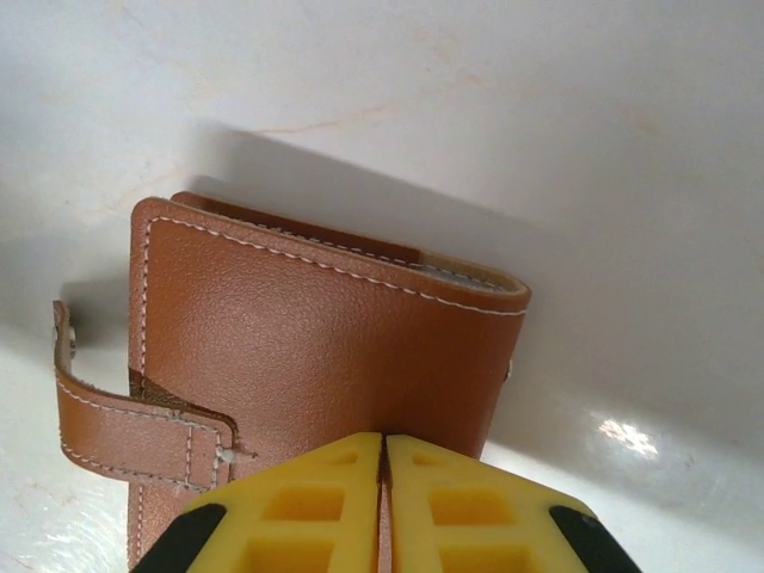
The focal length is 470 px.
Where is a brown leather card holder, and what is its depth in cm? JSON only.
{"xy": [284, 337], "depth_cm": 8.3}
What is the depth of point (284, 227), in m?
0.097
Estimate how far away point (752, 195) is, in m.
0.071
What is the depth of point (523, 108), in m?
0.078
